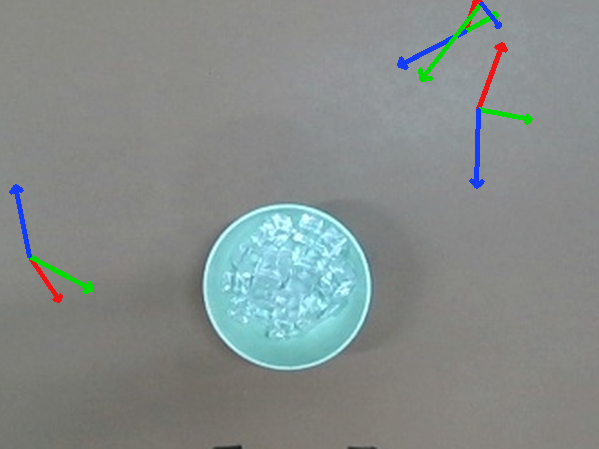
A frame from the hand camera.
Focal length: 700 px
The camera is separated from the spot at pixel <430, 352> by 23.9 in.
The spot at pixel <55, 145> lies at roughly 24.2 in from the camera.
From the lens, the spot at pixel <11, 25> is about 24.0 in away.
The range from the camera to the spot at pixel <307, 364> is 22.5 in.
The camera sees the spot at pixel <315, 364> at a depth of 22.5 in.
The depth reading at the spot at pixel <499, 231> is 23.4 in.
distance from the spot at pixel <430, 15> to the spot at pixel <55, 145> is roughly 13.4 in
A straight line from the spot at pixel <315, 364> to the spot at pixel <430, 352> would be 4.3 in long.
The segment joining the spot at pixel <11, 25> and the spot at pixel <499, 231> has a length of 17.8 in.
